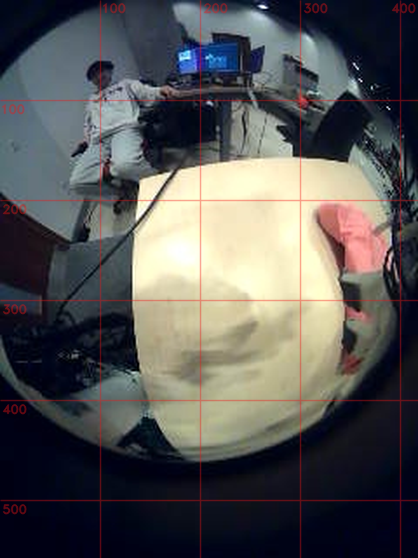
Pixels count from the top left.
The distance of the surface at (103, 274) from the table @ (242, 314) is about 438 mm.
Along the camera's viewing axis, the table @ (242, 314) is 131 mm out.
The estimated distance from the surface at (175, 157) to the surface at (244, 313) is 1717 mm.
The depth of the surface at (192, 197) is 222 mm.
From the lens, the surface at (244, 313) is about 131 mm away.
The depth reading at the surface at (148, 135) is 939 mm.
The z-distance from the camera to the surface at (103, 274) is 385 mm.
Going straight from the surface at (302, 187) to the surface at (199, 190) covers 207 mm.
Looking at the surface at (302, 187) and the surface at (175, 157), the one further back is the surface at (175, 157).
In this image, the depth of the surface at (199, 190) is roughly 226 mm.
